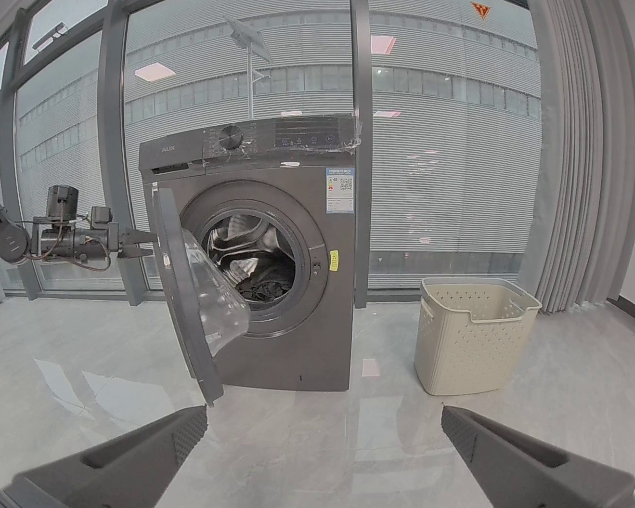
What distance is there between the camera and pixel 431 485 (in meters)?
0.43

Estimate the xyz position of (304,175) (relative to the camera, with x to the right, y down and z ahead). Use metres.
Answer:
(-0.030, -0.185, 0.582)

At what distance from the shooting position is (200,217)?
2.085 ft

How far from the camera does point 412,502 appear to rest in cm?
39.2

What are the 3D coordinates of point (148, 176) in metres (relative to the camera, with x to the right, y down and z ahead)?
(-0.460, -0.220, 0.601)

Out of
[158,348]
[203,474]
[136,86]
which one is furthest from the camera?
[136,86]

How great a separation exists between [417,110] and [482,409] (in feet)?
4.43

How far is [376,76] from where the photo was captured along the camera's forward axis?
1108 mm

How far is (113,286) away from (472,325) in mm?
2178

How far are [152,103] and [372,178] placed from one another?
4.448 ft

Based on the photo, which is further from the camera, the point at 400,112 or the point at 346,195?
the point at 400,112

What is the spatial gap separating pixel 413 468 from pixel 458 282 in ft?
2.09

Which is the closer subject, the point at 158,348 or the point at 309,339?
the point at 309,339

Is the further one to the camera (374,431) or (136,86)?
(136,86)

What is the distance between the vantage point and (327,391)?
766mm

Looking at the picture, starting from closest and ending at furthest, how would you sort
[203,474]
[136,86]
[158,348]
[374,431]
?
[203,474] < [374,431] < [158,348] < [136,86]

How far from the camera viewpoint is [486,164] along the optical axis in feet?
3.98

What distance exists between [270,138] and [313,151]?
0.10 meters

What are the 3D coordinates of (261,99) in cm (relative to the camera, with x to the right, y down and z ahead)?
(-29.3, -82.8, 122.3)

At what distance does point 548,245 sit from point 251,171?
4.886ft

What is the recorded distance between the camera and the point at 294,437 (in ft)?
1.97

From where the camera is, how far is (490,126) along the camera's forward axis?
1.14 metres

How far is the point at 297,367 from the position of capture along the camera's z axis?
29.16 inches
